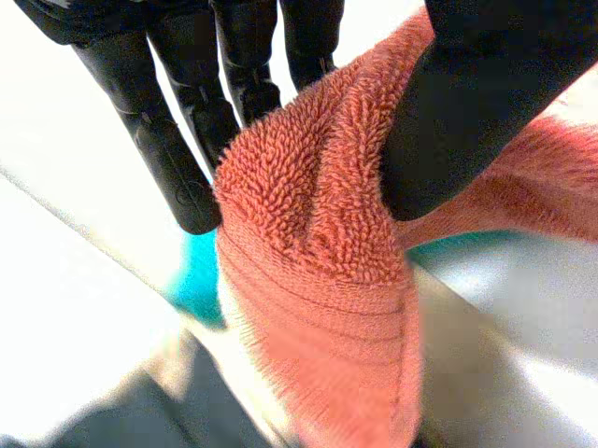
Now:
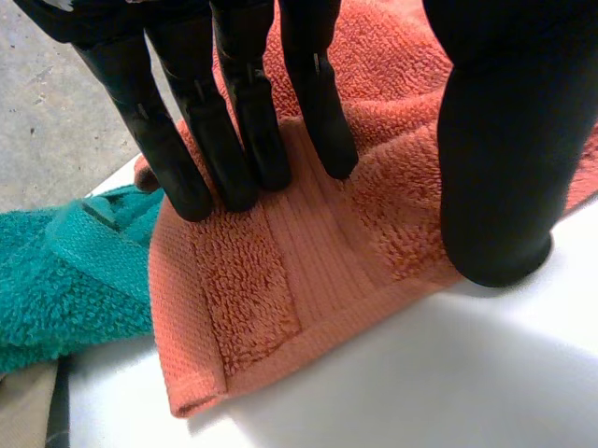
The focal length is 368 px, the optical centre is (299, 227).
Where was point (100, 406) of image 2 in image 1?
[478, 293]
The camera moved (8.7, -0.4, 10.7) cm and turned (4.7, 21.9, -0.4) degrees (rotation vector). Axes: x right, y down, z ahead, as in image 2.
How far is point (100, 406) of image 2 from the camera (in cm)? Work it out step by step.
Match in image 1: (478, 293)
Lens distortion: small
Corrected for the turn = (478, 293) rotated by (-4.7, -21.9, 0.4) degrees = (326, 317)
Parallax in x = 326 − 100 = 226 px
Pixels from centre = 326 − 299 = 27 px
Depth = (focal length × move right − pixels from centre × move ahead) ÷ parallax = (368 × 8.7 − 27 × 10.7) ÷ 226 = (3201.6 − 288.9) ÷ 226 = 2912.7 ÷ 226 = 12.9 cm
